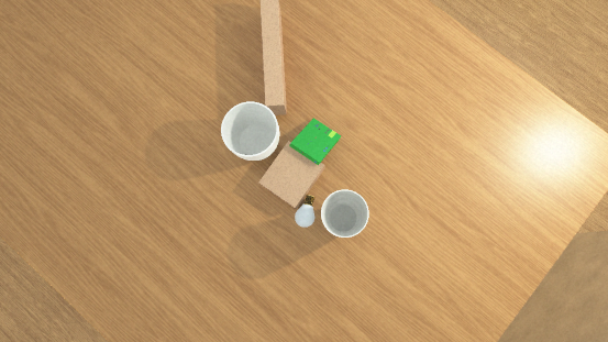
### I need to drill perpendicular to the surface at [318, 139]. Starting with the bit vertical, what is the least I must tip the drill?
28 deg

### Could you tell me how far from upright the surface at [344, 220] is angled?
90 deg

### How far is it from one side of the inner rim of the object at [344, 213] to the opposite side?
7 cm

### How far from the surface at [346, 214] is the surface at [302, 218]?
8 cm

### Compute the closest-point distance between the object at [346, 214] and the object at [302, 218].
2 cm

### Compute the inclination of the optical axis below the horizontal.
79 deg

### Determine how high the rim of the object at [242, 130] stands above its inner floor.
8 cm

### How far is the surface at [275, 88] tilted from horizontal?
0 deg

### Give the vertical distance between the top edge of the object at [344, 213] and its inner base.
9 cm

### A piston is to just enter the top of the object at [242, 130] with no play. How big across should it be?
9 cm

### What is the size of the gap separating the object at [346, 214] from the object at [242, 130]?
12 cm

